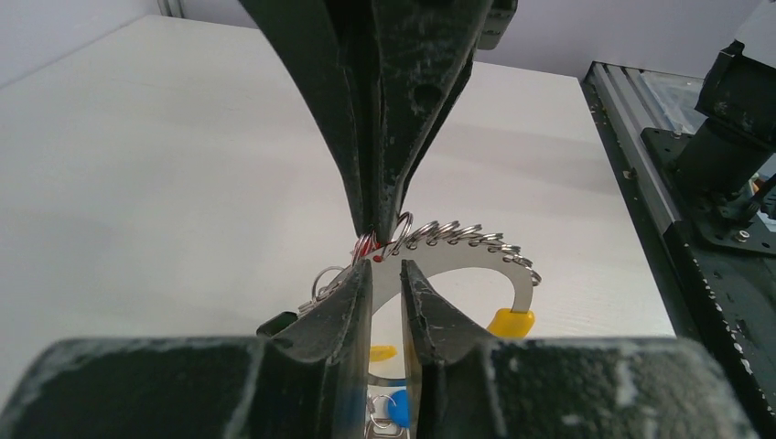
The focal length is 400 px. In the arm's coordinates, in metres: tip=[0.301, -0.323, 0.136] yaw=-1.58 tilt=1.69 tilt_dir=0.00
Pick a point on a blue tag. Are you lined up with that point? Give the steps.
Blue tag: at (397, 409)
Going straight down, the gripper lands at: (385, 268)
Offset right in the image ≈ 0.014 m
Offset up in the image ≈ -0.003 m
Image right, in the arm's axes = (cos(yaw), sin(yaw)) = (cos(-1.58), sin(-1.58)) = (-0.009, -1.000)
Image up, in the arm's axes = (-sin(yaw), cos(yaw)) = (1.000, -0.009)
Move = offset right × image right + offset up × image up = 0.014 × (-0.009, -1.000) + (-0.003) × (1.000, -0.009) = (-0.003, -0.014) m
Target = tip + move = (0.301, -0.323) + (-0.003, -0.014) = (0.298, -0.337) m
Length of the move = √((-0.003)² + (-0.014)²) = 0.014 m
Lined up (within 0.02 m)? 0.014 < 0.02, so yes
